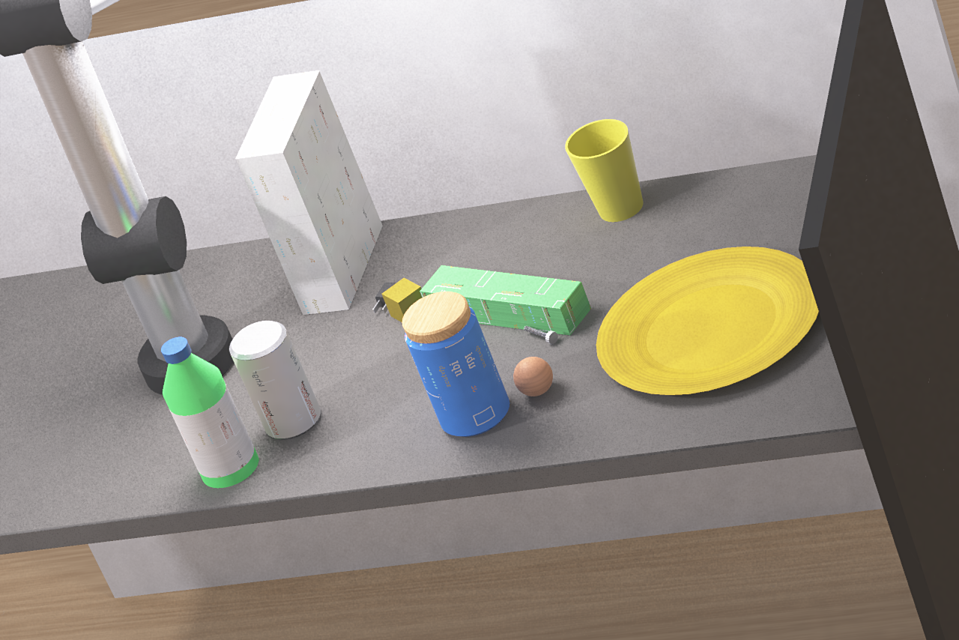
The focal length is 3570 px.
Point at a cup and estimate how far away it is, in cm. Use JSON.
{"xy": [607, 168], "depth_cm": 401.8}
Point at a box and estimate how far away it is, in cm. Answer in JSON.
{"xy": [515, 298], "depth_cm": 394.2}
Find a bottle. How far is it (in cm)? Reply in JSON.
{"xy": [207, 417], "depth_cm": 384.7}
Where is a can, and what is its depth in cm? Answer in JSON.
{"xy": [275, 380], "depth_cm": 388.4}
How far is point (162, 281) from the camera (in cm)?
400.7
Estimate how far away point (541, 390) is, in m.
3.834
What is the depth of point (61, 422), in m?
4.104
